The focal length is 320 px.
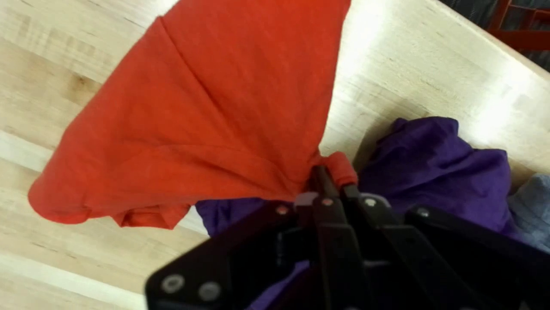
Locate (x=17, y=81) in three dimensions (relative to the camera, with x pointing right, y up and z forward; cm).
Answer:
(-21.3, 6.1, 26.0)

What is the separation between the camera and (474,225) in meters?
0.11

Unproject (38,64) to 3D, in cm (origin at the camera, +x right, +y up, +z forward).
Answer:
(-19.2, 7.4, 25.6)

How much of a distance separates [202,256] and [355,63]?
0.22 metres

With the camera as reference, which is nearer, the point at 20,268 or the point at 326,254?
the point at 326,254

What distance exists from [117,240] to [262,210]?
0.27 m

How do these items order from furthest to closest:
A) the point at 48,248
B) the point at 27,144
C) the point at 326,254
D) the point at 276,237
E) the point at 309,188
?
the point at 48,248 > the point at 27,144 > the point at 309,188 > the point at 276,237 > the point at 326,254

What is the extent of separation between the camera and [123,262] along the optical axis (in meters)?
0.33

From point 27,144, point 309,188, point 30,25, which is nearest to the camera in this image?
point 309,188

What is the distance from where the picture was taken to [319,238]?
0.315 ft

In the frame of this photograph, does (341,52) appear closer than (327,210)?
No

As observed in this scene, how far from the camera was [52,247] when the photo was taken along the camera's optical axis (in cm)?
32.2

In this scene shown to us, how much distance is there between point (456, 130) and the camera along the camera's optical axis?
0.24 metres

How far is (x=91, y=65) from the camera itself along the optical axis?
10.16 inches

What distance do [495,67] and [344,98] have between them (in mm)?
131

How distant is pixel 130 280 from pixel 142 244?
5.1cm

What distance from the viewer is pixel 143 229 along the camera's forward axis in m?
0.32

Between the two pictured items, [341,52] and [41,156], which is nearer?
[341,52]

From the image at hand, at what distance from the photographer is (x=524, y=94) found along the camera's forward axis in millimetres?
281

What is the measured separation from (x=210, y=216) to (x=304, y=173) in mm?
140

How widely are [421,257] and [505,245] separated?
0.04 metres

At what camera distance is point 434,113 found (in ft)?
0.93

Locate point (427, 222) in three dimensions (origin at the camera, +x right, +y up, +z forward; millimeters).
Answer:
(55, -24, 113)
